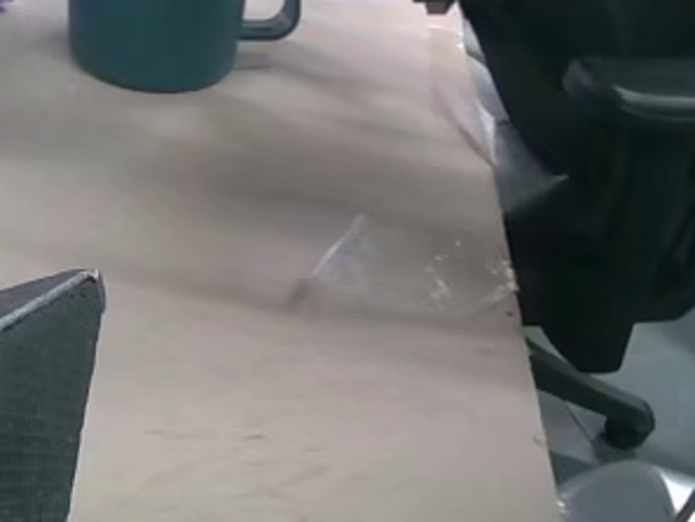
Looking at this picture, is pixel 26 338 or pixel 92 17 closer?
pixel 26 338

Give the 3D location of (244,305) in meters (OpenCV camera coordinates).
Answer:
(-0.032, 0.013, 0.283)

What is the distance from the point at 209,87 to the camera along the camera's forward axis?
38.5cm

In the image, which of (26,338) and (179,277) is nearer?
(26,338)

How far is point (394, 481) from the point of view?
0.24m

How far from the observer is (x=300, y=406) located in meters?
0.26

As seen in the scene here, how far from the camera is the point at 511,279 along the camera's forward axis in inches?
12.67

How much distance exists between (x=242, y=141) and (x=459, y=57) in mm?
145

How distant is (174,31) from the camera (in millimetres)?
353

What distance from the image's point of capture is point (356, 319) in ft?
0.95

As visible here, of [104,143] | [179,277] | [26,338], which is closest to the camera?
[26,338]

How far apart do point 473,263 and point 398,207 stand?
0.04 meters

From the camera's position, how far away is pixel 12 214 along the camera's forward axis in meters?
0.29

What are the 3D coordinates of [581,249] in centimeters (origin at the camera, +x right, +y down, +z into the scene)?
(23.5, -1.2, 93.2)

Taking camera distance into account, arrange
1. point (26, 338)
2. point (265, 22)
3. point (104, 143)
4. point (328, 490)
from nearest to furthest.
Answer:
point (26, 338)
point (328, 490)
point (104, 143)
point (265, 22)

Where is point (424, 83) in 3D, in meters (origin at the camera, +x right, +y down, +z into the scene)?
(0.035, -0.082, 0.423)

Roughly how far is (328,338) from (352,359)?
0.01 meters

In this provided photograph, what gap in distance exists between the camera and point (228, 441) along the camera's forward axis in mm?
241

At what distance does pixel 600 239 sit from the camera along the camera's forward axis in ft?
2.99

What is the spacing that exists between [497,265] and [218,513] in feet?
0.48

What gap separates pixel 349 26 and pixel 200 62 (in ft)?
0.37

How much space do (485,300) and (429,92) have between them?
142mm

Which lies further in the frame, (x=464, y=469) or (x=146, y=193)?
(x=146, y=193)
